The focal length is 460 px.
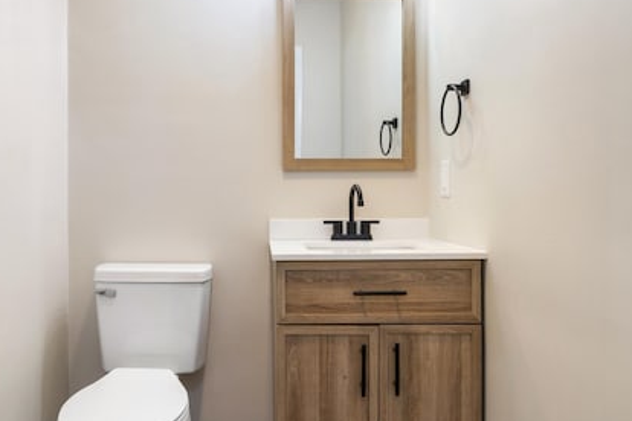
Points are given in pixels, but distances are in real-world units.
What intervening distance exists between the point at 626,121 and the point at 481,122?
64 centimetres

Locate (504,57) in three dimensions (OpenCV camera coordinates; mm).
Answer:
(519, -433, 1390)

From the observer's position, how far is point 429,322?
1.53 meters

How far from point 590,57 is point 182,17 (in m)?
1.50

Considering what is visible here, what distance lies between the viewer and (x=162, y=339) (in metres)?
1.71

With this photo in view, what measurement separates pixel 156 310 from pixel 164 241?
1.04 feet

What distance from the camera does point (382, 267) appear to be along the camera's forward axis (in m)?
1.53

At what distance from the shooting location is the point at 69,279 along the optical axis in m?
1.85

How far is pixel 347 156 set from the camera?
79.5 inches

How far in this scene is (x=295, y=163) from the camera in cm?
197

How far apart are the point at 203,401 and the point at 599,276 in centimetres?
156

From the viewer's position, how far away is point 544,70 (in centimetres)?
119

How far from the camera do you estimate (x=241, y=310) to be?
1.96 metres

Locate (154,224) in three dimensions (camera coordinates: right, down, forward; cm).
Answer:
(-69, 6, 190)

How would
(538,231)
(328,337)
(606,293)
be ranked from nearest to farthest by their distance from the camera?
(606,293) < (538,231) < (328,337)

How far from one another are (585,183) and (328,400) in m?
0.95

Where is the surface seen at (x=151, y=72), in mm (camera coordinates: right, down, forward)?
(-701, -588, 1884)

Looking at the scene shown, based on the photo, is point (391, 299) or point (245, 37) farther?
point (245, 37)

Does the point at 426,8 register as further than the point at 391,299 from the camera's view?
Yes

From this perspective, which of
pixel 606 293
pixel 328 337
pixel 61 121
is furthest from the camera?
pixel 61 121

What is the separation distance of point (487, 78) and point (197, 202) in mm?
1164

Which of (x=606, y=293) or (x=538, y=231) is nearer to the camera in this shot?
(x=606, y=293)

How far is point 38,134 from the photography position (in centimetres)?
158
